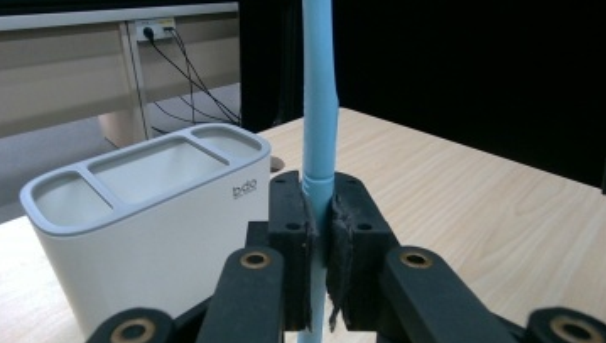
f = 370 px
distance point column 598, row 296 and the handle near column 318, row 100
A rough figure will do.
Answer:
About 13 in, straight-line.
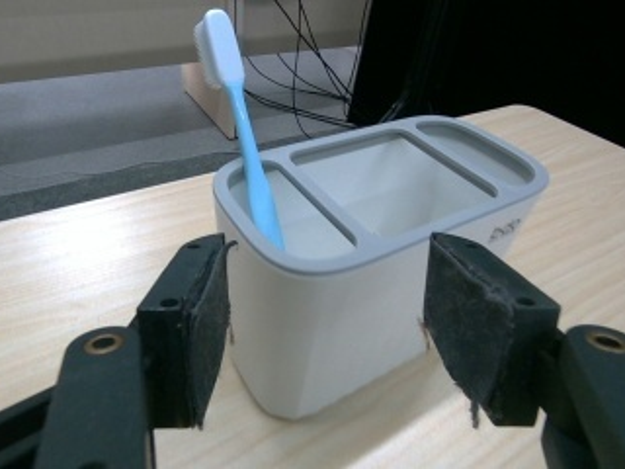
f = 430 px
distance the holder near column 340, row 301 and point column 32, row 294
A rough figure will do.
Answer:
About 8 in, straight-line.
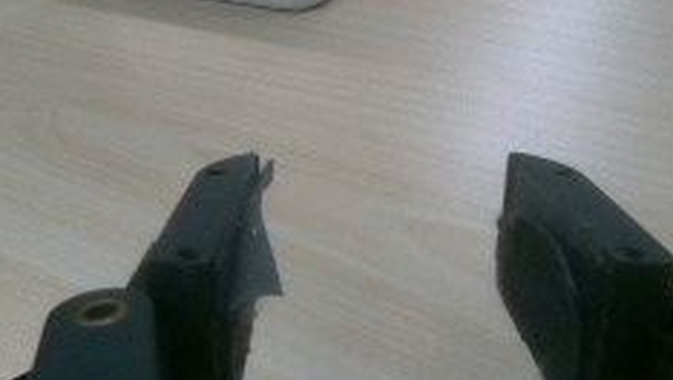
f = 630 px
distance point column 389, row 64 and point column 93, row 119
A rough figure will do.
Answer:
About 5 in, straight-line.
